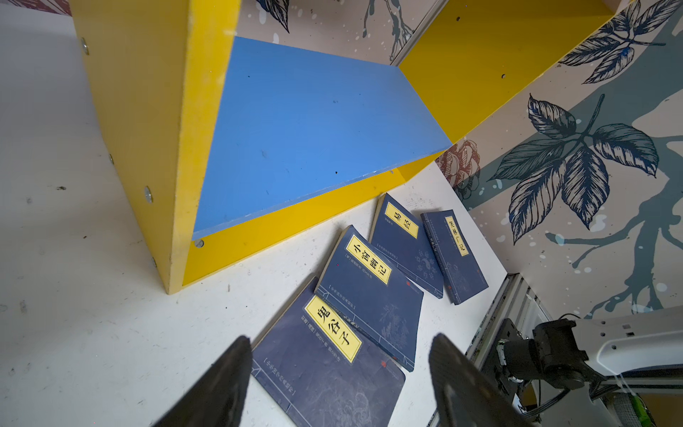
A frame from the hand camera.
Question: In the photo, does the blue board near column 323, row 120 appear to the left of the hand?
A: Yes
B: No
Answer: A

Question: What is the remaining forward travel for the fingers to reach the blue board near column 323, row 120?
A: 24.7 centimetres
B: 48.4 centimetres
Answer: A

Question: Along the approach direction, how far is the navy book near column 331, row 378 past the fingertips?
A: 33.4 centimetres
B: 11.4 centimetres
C: 19.5 centimetres
Answer: B

Question: Which horizontal and vertical shift centers the end effector on the navy book near column 331, row 378?
A: 0.9 centimetres to the left, 21.9 centimetres up
B: 0.9 centimetres to the left, 21.9 centimetres down
Answer: B

